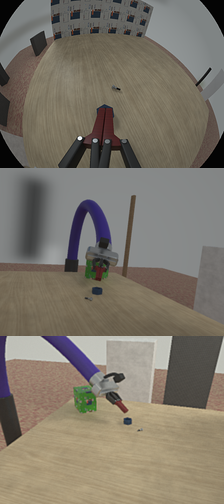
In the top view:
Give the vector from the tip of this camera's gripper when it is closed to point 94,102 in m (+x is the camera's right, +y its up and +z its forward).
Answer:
(-0.031, -0.001, 0.054)

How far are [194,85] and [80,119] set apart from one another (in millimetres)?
683

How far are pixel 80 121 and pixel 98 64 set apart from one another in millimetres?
186

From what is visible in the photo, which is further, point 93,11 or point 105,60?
point 93,11

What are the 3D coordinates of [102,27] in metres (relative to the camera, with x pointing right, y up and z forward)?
(-0.078, 0.472, 0.509)

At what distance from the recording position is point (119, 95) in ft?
0.606

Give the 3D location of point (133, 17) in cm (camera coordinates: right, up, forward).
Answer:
(19.5, 61.8, 48.3)

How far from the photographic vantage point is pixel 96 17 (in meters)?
0.420

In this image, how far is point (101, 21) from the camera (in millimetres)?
461

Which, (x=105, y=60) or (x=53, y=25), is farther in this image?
(x=53, y=25)

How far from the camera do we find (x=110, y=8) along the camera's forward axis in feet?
1.247

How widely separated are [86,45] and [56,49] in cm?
17.2

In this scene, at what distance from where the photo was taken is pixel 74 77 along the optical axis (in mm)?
200

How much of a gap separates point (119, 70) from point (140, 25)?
2.294ft

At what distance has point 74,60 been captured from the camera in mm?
251

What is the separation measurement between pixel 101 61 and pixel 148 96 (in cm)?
19.5

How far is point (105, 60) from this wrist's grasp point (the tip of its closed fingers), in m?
0.206

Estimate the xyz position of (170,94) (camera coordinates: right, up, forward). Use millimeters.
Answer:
(212, -36, 214)

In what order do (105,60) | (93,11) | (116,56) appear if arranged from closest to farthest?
1. (105,60)
2. (116,56)
3. (93,11)

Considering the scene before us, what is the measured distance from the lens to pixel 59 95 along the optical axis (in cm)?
15.8

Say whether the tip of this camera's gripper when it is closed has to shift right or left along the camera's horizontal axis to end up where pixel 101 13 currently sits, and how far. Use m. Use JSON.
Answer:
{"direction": "left", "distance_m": 0.074}

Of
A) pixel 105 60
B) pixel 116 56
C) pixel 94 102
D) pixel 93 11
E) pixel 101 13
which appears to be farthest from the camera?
pixel 101 13

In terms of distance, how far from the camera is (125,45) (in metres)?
0.400

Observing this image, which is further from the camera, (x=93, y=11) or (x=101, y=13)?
(x=101, y=13)

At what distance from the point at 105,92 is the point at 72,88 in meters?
0.086

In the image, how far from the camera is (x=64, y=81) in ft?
0.611
